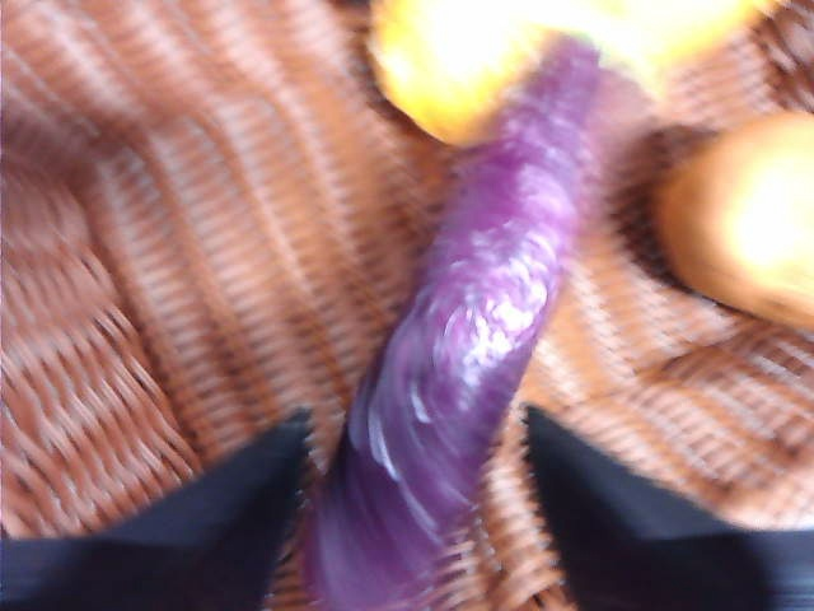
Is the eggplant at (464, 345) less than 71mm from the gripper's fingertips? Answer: Yes.
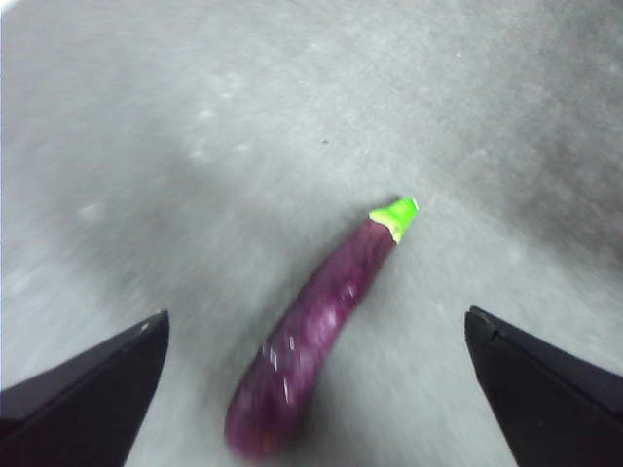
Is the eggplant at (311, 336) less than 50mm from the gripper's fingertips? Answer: No.
